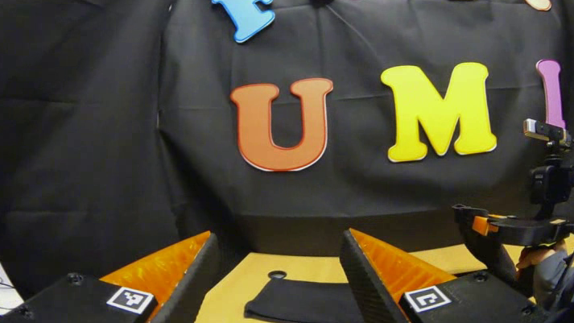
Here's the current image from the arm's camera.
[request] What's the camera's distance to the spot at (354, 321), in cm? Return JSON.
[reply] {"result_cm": 43.9}
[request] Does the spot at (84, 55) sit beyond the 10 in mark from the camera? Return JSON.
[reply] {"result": true}
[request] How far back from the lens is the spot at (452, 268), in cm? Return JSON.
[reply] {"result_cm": 59.5}
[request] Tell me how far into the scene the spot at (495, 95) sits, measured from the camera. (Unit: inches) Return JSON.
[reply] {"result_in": 23.9}
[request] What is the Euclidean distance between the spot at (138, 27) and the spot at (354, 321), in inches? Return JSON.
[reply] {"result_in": 46.1}
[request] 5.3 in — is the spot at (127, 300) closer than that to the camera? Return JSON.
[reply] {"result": true}
